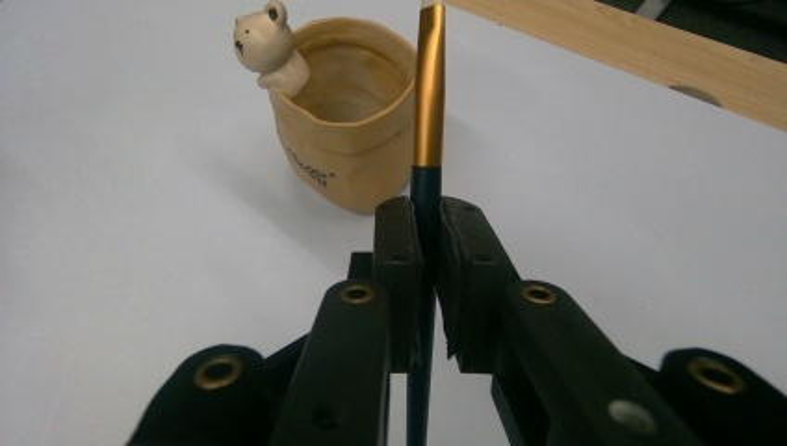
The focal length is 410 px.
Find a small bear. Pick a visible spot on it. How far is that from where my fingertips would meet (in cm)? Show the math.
Where the fingertips would meet: at (424, 246), depth: about 11.2 cm
Small bear: at (266, 51), depth: about 17.3 cm
Forward = object depth - fingertip depth = 17.3 - 11.2 = 6.1 cm
Right of the fingertips: about -6.3 cm
Down from the fingertips: about -8.0 cm
Distance = sqrt(forward^2 + right^2 + down^2) = sqrt(6.1^2 + (-6.3)^2 + (-8.0)^2) = 11.9 cm
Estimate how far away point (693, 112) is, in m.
0.261
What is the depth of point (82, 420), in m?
0.194
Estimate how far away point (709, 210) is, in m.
0.226
